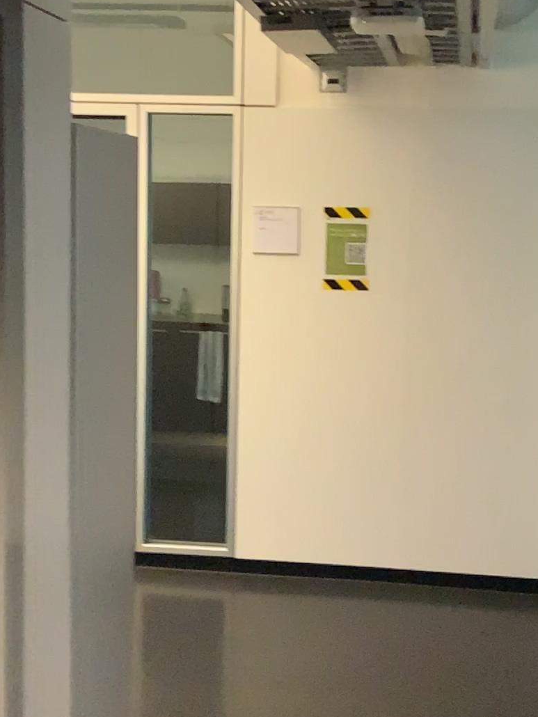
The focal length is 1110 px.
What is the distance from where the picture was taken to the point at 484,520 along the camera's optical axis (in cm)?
491

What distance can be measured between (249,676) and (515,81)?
2.67m

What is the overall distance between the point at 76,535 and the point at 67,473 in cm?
23

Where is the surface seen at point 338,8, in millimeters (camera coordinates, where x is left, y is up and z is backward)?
(-213, 1077, -3365)

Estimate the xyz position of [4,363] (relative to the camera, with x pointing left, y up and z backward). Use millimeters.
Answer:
(541, -9, -2309)

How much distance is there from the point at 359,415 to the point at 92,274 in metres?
2.11

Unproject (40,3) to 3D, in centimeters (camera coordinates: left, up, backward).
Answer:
(54, 84, -262)

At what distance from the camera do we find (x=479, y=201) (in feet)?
15.7

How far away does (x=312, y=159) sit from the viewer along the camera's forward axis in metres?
4.88

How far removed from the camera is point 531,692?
3.91 m

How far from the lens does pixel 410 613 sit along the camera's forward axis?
4.66m

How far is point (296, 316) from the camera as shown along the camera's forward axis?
498 cm

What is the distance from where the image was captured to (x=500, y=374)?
4.85 metres

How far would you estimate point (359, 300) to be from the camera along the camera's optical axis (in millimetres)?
4924

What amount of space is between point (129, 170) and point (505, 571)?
2.67 meters

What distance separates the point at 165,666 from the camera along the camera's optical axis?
4.12 meters
